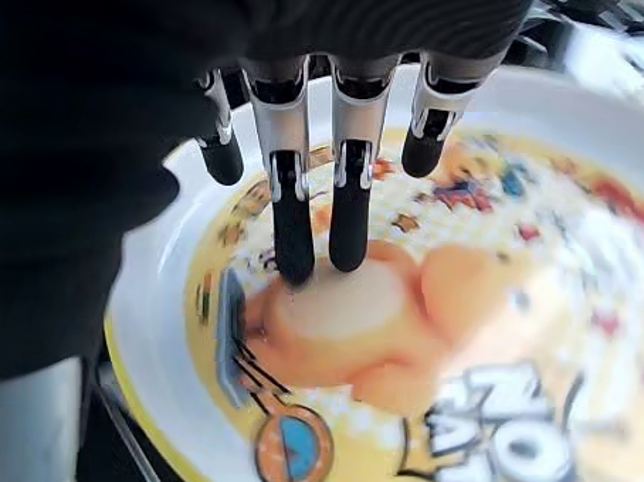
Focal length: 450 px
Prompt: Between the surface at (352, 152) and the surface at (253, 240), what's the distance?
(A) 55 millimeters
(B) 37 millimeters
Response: (A) 55 millimeters

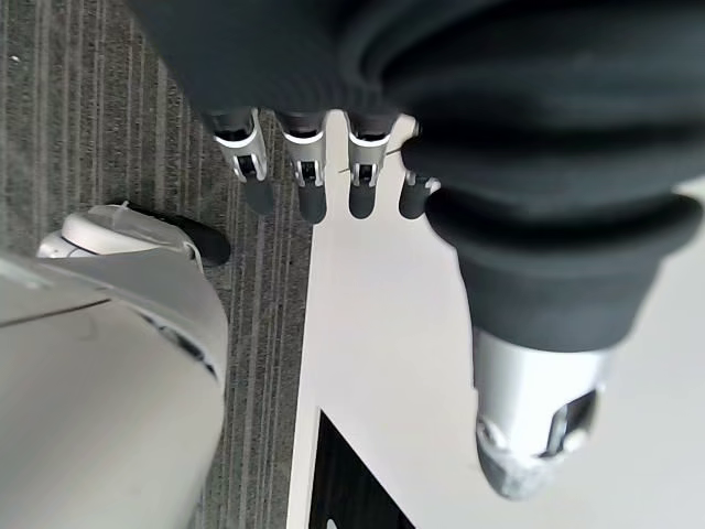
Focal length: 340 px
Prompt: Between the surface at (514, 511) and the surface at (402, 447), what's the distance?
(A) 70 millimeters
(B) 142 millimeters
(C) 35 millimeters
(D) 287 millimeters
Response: (B) 142 millimeters

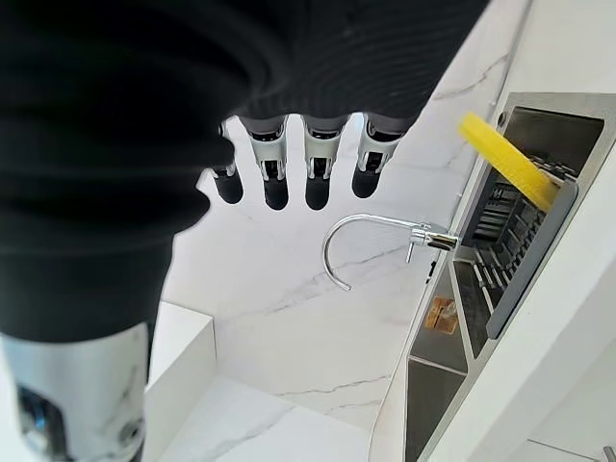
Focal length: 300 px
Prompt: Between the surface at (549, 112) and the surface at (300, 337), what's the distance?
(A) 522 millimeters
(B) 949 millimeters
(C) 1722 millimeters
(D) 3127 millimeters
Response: (B) 949 millimeters

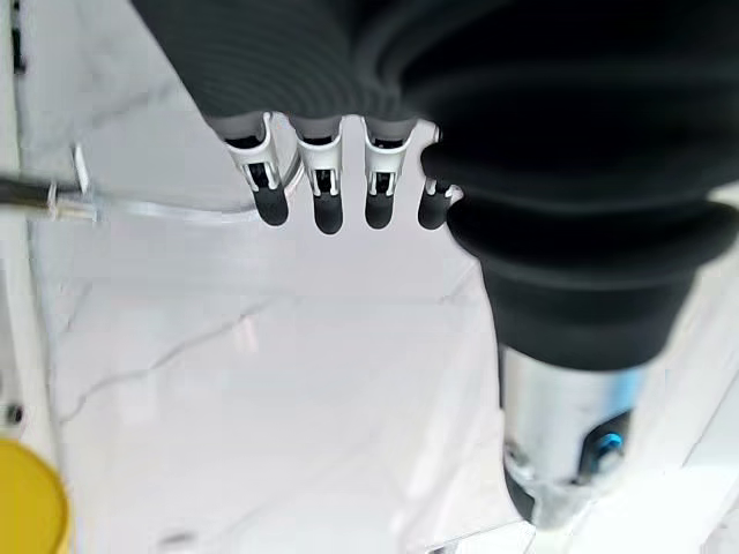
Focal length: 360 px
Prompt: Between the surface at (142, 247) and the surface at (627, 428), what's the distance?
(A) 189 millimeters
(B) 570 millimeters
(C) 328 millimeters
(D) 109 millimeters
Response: (B) 570 millimeters

